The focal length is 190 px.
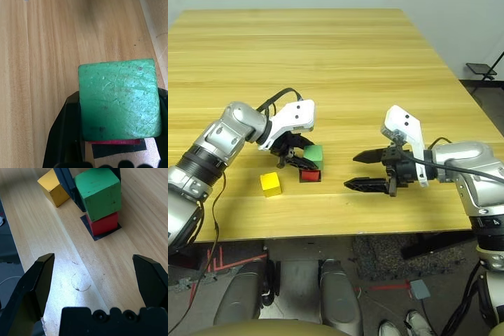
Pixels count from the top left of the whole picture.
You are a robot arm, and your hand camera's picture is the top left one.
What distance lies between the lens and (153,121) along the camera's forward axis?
0.307 ft

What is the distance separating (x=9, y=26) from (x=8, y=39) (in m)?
0.018

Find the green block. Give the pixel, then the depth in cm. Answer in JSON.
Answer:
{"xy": [119, 98], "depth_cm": 9.7}

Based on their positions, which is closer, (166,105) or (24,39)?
(166,105)

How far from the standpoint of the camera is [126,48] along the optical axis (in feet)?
0.668

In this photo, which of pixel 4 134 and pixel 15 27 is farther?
pixel 15 27

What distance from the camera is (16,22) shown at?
23.3 centimetres

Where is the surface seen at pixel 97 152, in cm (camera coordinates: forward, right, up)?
(17.2, 1.3, -6.3)

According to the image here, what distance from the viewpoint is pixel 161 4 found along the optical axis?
214 millimetres

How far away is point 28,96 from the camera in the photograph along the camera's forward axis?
0.201 metres

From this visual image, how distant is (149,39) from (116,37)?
3.7cm

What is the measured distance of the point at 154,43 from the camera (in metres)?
0.201

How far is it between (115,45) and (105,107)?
124mm

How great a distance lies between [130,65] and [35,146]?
13.1 cm

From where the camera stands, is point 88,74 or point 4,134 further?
point 4,134

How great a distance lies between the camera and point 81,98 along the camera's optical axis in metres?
0.101

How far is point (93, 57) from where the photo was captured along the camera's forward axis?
20.6 centimetres

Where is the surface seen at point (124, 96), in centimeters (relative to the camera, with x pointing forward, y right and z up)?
(9.7, 2.1, -0.6)
